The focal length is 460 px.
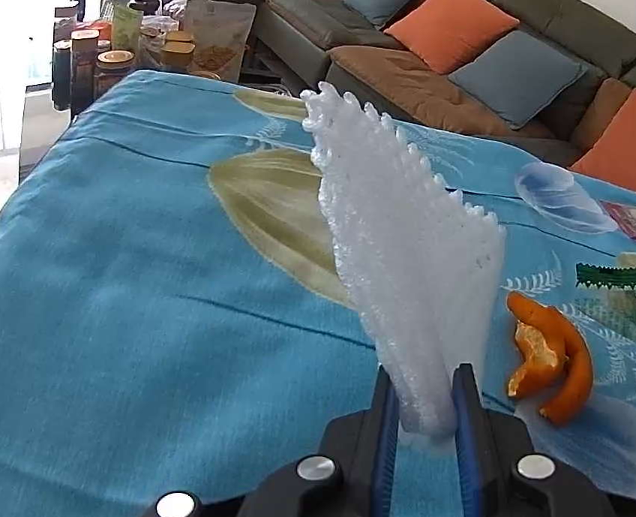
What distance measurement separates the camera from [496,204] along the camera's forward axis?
33.5 centimetres

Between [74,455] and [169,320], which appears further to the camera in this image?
[169,320]

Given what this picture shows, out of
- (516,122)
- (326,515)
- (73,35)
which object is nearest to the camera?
(326,515)

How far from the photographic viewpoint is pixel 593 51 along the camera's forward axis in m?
1.369

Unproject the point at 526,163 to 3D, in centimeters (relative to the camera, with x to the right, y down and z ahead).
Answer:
(19.8, -9.4, 40.9)

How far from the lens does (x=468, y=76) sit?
1.546m

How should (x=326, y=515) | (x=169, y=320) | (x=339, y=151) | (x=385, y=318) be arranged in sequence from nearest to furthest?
1. (x=326, y=515)
2. (x=385, y=318)
3. (x=339, y=151)
4. (x=169, y=320)

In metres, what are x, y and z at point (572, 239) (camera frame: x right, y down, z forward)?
(0.202, -0.016, 0.330)

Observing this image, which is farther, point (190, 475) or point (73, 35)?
point (73, 35)

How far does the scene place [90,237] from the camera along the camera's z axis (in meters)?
0.212

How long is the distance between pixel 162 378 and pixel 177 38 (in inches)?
35.31

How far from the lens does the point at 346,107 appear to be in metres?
0.146

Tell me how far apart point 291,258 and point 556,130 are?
5.050 ft

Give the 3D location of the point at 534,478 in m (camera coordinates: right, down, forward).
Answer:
(0.036, 0.040, 0.069)

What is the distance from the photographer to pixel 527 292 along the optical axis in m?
0.268

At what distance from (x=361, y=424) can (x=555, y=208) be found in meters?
0.339

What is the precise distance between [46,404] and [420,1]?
2.162 meters

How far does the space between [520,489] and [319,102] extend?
12.3 centimetres

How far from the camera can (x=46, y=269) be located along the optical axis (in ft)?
0.622

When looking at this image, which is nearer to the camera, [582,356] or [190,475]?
[190,475]

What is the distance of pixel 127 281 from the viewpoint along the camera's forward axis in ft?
0.662

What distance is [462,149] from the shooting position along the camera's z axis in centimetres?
39.3

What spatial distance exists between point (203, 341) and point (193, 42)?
878mm
